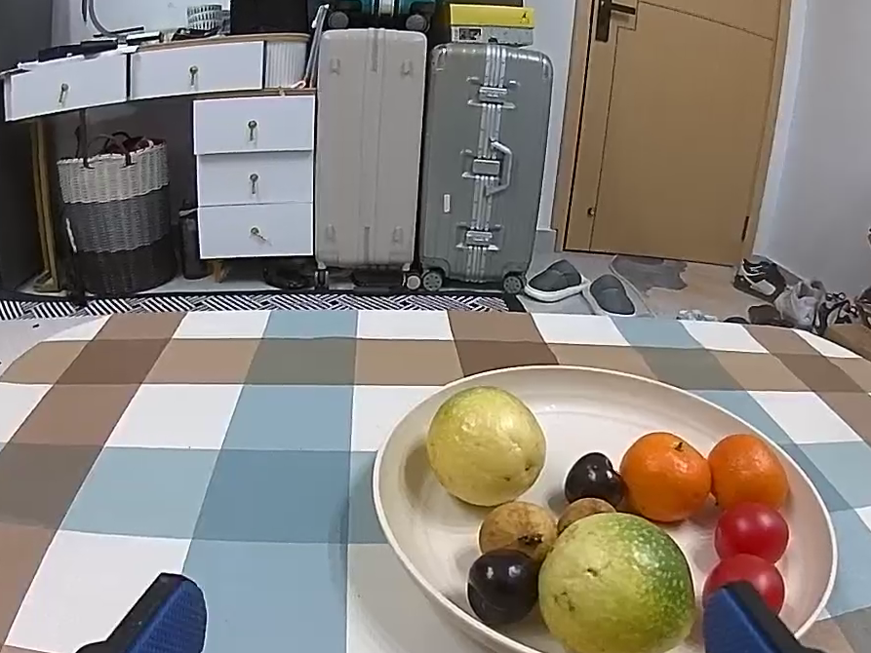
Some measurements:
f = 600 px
Measured across, the yellow guava located at (485, 443) comes to 0.05 metres.
The z-distance from the camera to the checked cloth located at (236, 478) is 0.28 metres.
In terms of distance to the camera, between the yellow guava located at (485, 443) and the green guava located at (616, 590) the larger belongs to the yellow guava.
